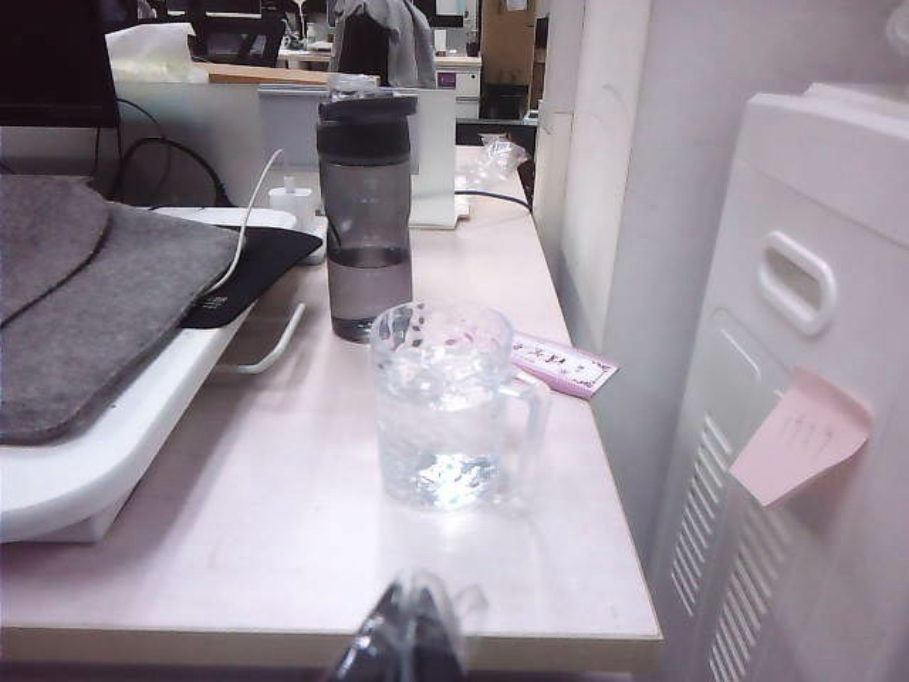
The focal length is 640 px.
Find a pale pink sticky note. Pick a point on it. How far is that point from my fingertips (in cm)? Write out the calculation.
Where the fingertips would meet: at (403, 601), depth ≈ 9.5 cm
Pale pink sticky note: at (798, 439), depth ≈ 34.9 cm
Ahead = object depth − fingertip depth = 34.9 − 9.5 = 25.4 cm
Right of the fingertips ≈ 18.8 cm
Down from the fingertips ≈ 1.4 cm
Straight-line distance = √(ahead² + right² + down²) = √(25.4² + 18.8² + 1.4²) = 31.6 cm
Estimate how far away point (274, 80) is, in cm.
101.4
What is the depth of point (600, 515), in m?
0.360
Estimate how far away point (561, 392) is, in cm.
47.5
